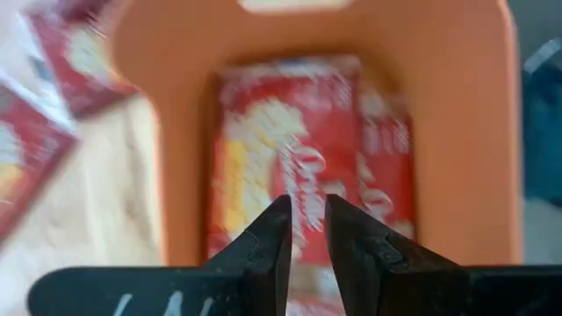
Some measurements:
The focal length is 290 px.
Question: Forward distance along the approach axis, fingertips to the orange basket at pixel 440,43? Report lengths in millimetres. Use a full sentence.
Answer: The gripper's remaining advance to be level with the orange basket at pixel 440,43 is 54 mm.

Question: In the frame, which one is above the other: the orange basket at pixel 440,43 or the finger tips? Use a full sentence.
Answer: In the frame, the orange basket at pixel 440,43 is above the finger tips.

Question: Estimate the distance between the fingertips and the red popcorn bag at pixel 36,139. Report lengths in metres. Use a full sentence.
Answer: The distance from the fingertips to the red popcorn bag at pixel 36,139 is 0.27 m.

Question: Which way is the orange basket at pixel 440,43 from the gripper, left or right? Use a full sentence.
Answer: To grasp the orange basket at pixel 440,43, the jaws have to slide right.

